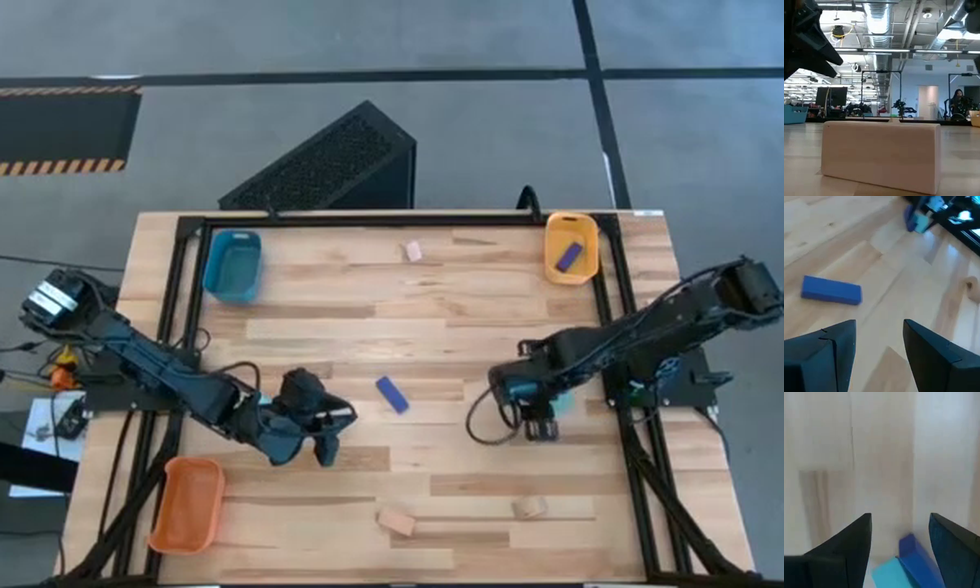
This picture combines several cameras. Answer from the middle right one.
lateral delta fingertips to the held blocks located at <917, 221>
10.9 cm to the right
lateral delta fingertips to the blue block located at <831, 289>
5.0 cm to the left
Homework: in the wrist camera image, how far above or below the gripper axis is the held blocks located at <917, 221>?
8.0 cm up
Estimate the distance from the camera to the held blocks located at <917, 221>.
Approximately 40.0 cm
